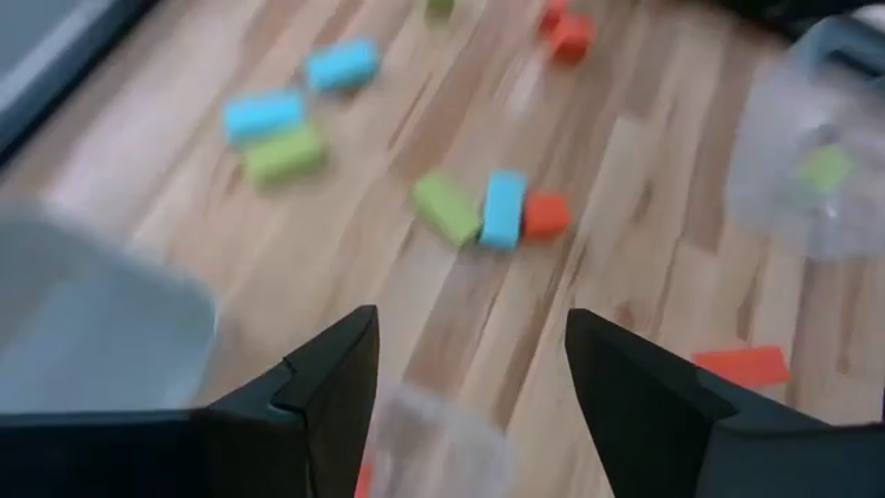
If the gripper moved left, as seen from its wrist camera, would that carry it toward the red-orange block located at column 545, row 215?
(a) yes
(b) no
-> b
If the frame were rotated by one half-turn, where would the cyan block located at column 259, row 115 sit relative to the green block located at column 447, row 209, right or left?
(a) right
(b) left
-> a
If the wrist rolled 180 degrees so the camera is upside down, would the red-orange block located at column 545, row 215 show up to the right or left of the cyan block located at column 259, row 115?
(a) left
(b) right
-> a
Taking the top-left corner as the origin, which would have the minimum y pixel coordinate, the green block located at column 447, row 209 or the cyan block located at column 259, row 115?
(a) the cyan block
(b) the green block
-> a
